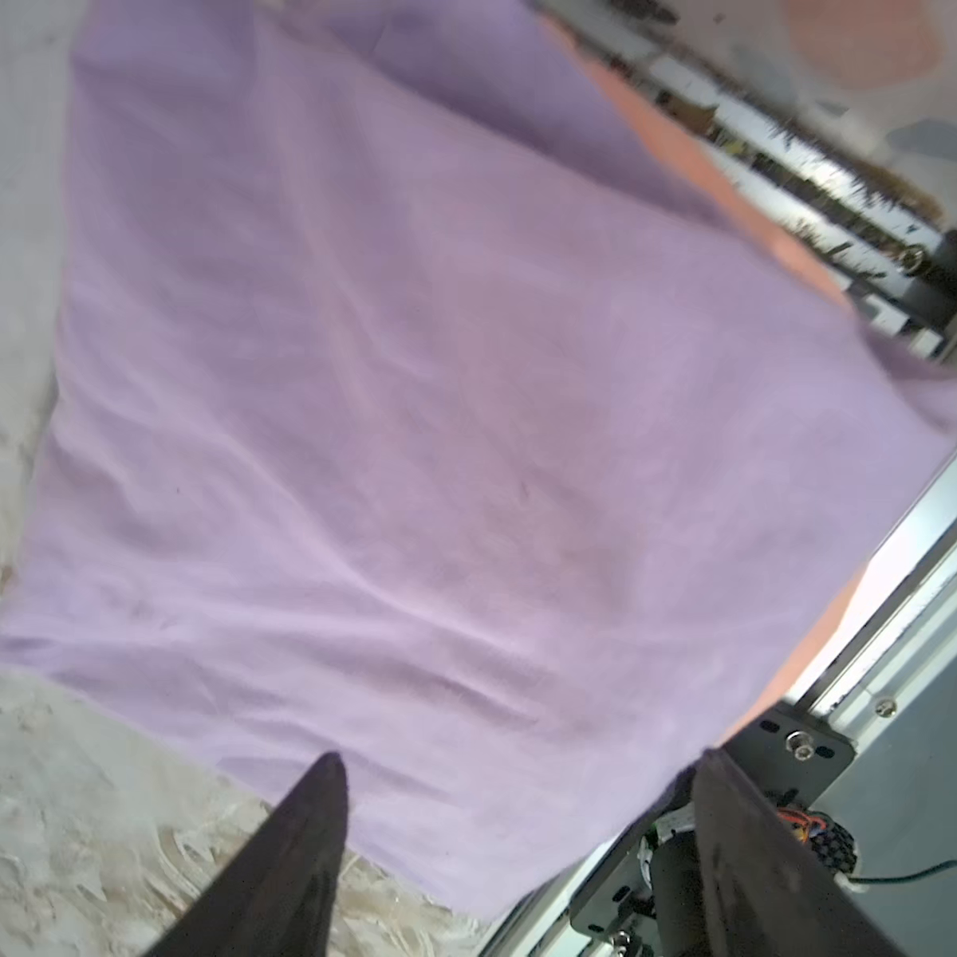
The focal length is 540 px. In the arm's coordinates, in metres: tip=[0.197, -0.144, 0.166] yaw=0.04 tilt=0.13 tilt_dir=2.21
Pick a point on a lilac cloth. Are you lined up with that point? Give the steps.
Lilac cloth: pixel (281, 586)
Going straight down, the gripper lands at: (541, 464)
Error right in the picture: about -0.075 m
Error up in the picture: about -0.006 m
Picture right, in the arm's axes = (cos(yaw), sin(yaw)) = (cos(0.04), sin(0.04)) = (0.999, 0.040)
Picture up, in the arm's axes = (-sin(yaw), cos(yaw)) = (-0.040, 0.999)
Move = error right * picture right + error up * picture up = -0.075 * (0.999, 0.040) + (-0.006) * (-0.040, 0.999) = (-0.075, -0.009) m
Target = tip + move = (0.197, -0.144) + (-0.075, -0.009) = (0.122, -0.153) m
Length of the move = sqrt((-0.075)^2 + (-0.009)^2) = 0.076 m
Lined up (within 0.02 m)? 0.076 >= 0.02, so no
